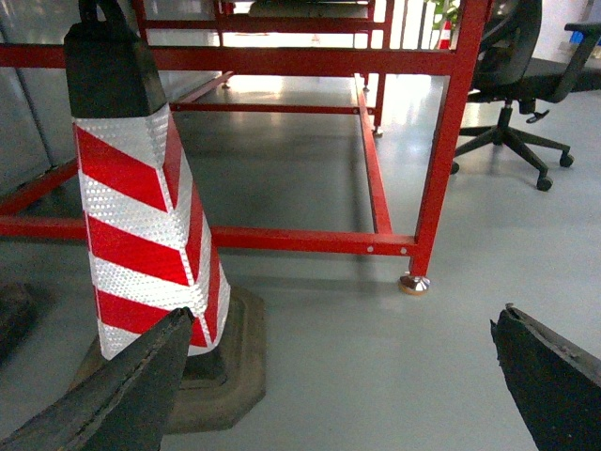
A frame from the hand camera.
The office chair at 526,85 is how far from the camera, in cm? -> I'd estimate 139 cm.
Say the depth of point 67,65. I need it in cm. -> Approximately 48 cm.
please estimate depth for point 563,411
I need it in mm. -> The camera is 74 mm from point 563,411.
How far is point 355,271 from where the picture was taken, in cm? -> It's about 106 cm away.
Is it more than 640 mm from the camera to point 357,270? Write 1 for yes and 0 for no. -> 1
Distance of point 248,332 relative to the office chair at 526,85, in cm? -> Roughly 136 cm.
